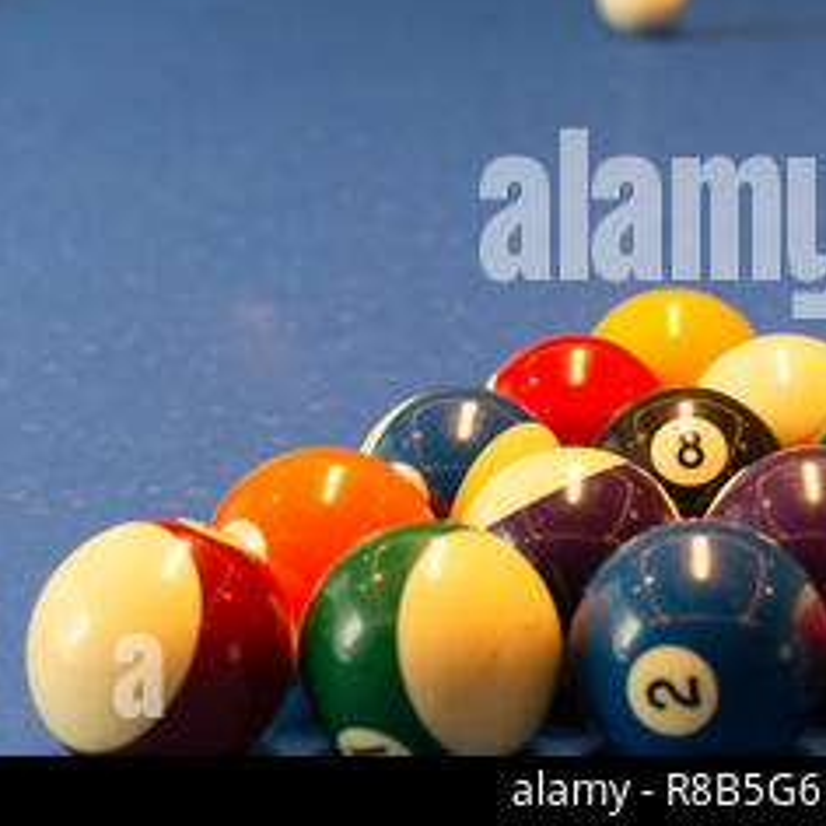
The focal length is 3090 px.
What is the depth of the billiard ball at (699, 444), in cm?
76.9
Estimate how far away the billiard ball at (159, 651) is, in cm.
66.6
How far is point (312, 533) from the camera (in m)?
0.74
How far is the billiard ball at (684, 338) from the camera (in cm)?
89.9
